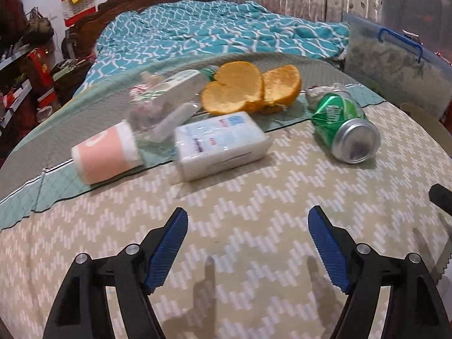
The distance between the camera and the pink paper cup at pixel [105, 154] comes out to 7.1in.
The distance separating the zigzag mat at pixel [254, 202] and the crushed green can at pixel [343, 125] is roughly 5.1in.
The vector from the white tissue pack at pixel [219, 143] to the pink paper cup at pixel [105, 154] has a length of 5.4in.
